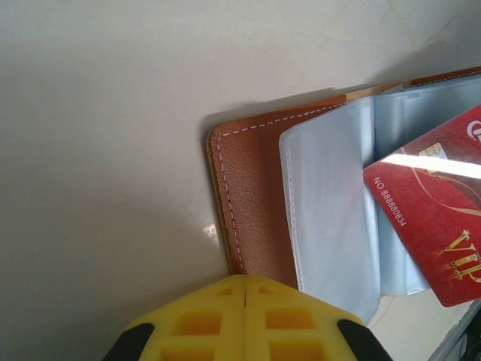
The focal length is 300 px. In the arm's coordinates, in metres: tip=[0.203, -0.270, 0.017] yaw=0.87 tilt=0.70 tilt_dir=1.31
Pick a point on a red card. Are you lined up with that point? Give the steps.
Red card: pixel (436, 217)
Going straight down, the gripper lands at: (238, 285)
Gap right in the image ≈ 0.072 m
Gap up in the image ≈ 0.015 m
Image right, in the arm's axes = (cos(yaw), sin(yaw)) = (cos(0.87), sin(0.87)) = (0.645, 0.764)
Image up, in the arm's axes = (-sin(yaw), cos(yaw)) = (-0.764, 0.645)
Move = gap right · image right + gap up · image up = 0.072 · (0.645, 0.764) + 0.015 · (-0.764, 0.645) = (0.035, 0.065) m
Target = tip + move = (0.203, -0.270) + (0.035, 0.065) = (0.238, -0.205) m
Distance to move = √(0.035² + 0.065²) = 0.074 m
Lined up (within 0.02 m)? 0.074 ≥ 0.02, so no
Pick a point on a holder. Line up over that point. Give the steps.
Holder: pixel (256, 187)
Going straight down, the gripper lands at: (238, 285)
Gap right in the image ≈ 0.004 m
Gap up in the image ≈ 0.032 m
Image right, in the arm's axes = (cos(yaw), sin(yaw)) = (cos(0.87), sin(0.87)) = (0.645, 0.764)
Image up, in the arm's axes = (-sin(yaw), cos(yaw)) = (-0.764, 0.645)
Move = gap right · image right + gap up · image up = 0.004 · (0.645, 0.764) + 0.032 · (-0.764, 0.645) = (-0.022, 0.024) m
Target = tip + move = (0.203, -0.270) + (-0.022, 0.024) = (0.181, -0.246) m
Distance to move = √((-0.022)² + 0.024²) = 0.033 m
Lined up before the move (within 0.02 m)? 0.033 ≥ 0.02, so no
